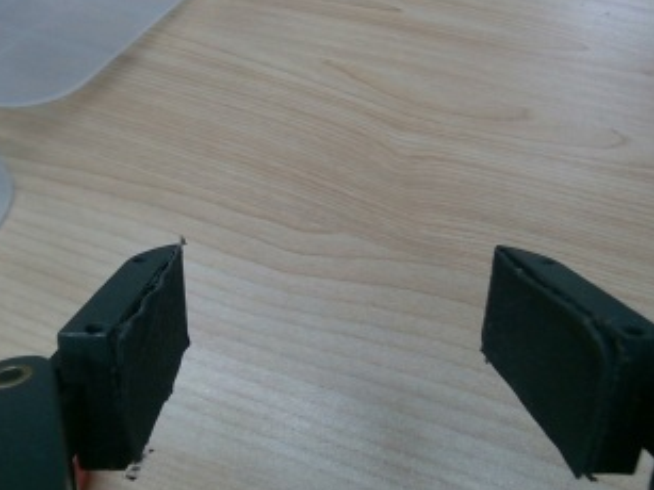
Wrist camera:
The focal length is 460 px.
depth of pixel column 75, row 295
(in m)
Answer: I'd say 0.154m.
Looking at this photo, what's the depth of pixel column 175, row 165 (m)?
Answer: That's 0.188m.
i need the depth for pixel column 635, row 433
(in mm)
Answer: Roughly 71mm from the viewpoint.
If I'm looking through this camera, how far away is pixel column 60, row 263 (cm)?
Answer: Pixel column 60, row 263 sits about 16.0cm away.
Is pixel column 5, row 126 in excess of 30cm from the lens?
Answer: no
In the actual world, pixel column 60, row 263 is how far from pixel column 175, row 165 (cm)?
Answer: Approximately 5.9cm.
